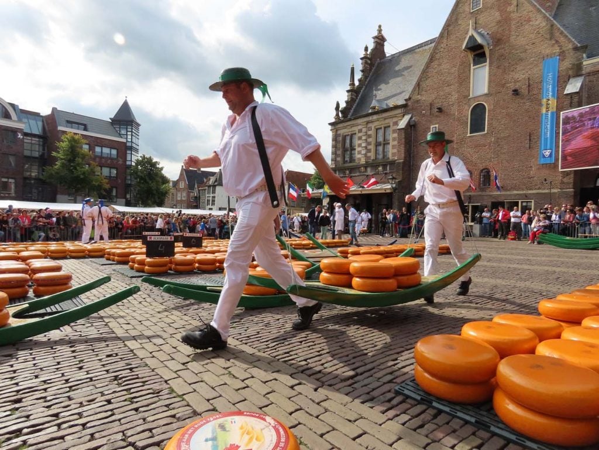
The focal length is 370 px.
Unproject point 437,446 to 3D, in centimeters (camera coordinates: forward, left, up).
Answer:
(179, -67, -107)

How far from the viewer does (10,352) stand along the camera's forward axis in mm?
3072

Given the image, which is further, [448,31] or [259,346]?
[448,31]

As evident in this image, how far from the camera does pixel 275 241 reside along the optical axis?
355 centimetres

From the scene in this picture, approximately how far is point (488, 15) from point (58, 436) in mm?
31699

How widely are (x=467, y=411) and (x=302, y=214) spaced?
89.9 feet

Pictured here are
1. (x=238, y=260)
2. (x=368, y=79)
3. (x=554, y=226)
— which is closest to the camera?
(x=238, y=260)

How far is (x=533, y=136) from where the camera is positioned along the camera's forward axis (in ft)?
74.9

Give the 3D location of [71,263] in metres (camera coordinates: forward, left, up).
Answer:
(9.48, 5.87, -1.00)

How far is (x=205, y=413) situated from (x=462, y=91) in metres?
29.3

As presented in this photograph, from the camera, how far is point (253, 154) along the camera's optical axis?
10.1 feet

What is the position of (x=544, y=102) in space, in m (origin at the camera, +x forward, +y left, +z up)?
(22.36, -14.87, 7.43)

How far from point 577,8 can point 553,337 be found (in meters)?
30.3

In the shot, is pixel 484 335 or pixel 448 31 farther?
pixel 448 31

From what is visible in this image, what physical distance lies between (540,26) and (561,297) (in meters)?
26.7

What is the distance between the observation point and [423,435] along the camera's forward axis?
1.90m

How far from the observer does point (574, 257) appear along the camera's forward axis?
11.8m

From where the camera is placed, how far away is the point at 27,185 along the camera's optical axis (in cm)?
4700

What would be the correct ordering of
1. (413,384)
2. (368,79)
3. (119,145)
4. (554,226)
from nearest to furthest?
(413,384) → (554,226) → (368,79) → (119,145)

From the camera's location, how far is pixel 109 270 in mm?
8156

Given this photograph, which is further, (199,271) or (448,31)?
(448,31)

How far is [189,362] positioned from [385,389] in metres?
1.46

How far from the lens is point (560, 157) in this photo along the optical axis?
21375 mm
